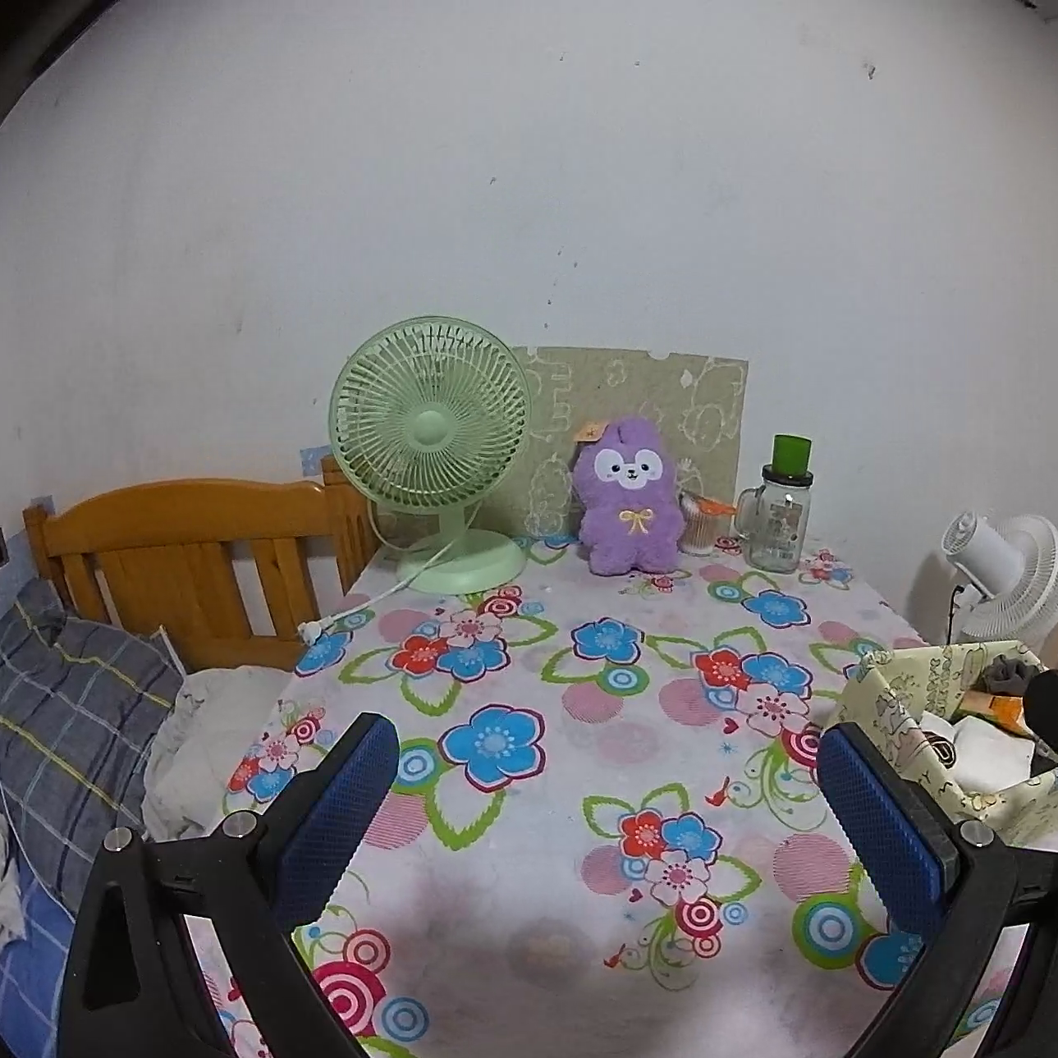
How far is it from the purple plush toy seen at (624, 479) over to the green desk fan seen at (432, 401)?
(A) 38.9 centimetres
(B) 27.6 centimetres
B
